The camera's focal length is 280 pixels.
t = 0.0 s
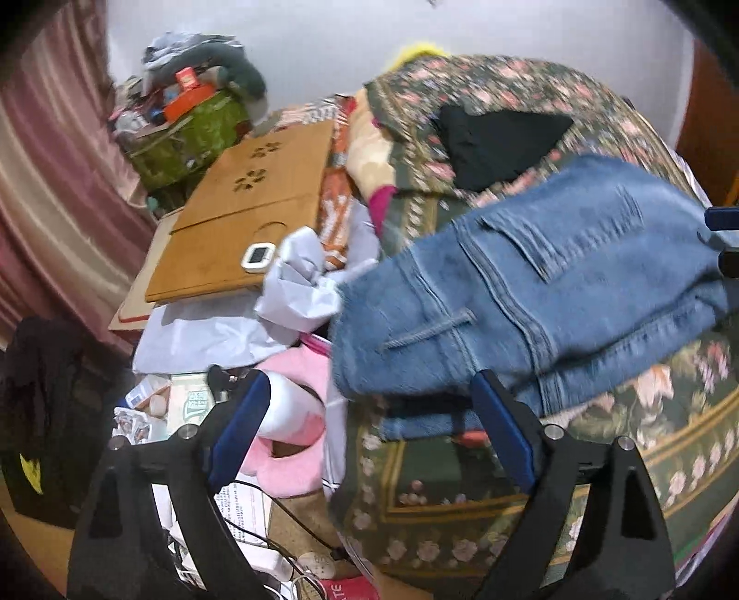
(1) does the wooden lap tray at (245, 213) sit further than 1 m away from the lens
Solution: No
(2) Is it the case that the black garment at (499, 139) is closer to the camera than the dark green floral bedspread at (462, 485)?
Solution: No
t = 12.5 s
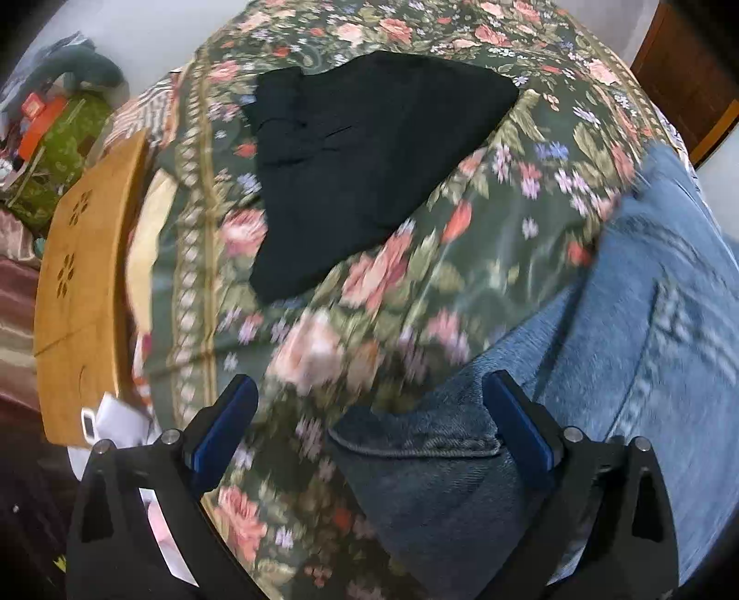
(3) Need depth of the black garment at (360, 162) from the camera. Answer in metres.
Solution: 0.217 m
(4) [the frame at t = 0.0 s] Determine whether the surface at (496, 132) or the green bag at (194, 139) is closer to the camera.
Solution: The surface at (496, 132)
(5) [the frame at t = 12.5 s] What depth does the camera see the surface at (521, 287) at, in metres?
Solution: 0.134 m
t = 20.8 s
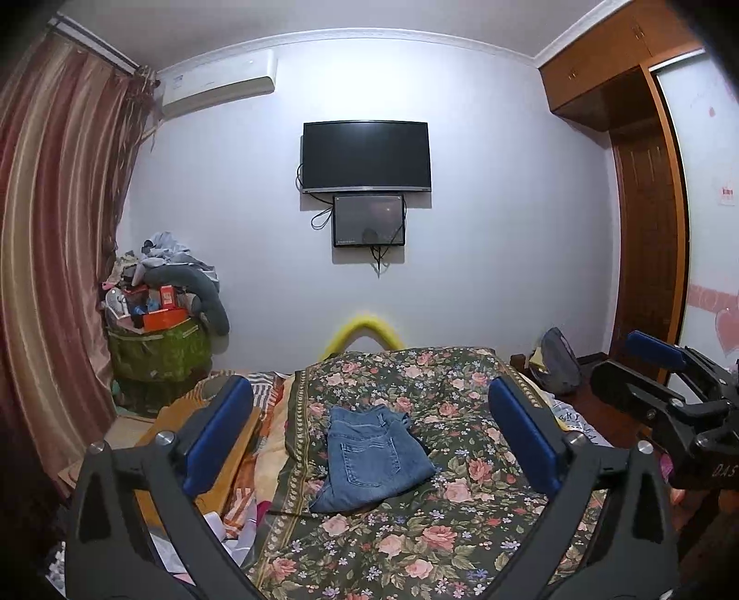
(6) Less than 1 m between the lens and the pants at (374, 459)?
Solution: Yes
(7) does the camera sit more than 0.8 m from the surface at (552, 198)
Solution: Yes
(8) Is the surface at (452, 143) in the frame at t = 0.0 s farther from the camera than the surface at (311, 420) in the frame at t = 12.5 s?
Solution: Yes
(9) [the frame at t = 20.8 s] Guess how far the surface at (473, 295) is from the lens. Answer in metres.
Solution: 1.714 m
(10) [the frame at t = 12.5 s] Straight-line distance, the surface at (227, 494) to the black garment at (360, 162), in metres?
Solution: 0.282 m
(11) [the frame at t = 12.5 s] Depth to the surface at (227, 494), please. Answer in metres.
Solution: 0.152 m
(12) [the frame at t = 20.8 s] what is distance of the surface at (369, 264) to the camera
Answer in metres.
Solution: 1.633 m
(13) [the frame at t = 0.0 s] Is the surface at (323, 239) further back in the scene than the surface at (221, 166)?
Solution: No
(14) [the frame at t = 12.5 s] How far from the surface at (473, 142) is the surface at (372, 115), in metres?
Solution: 0.112 m
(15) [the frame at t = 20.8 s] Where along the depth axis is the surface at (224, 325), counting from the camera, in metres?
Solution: 1.565 m
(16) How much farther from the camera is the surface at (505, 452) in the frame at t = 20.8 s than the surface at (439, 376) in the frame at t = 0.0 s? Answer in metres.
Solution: 0.390 m
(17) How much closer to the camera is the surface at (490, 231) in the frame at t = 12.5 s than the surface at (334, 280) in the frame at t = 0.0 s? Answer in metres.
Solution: 0.229 m
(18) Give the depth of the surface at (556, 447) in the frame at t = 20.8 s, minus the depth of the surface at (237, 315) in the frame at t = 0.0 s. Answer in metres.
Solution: -0.366 m
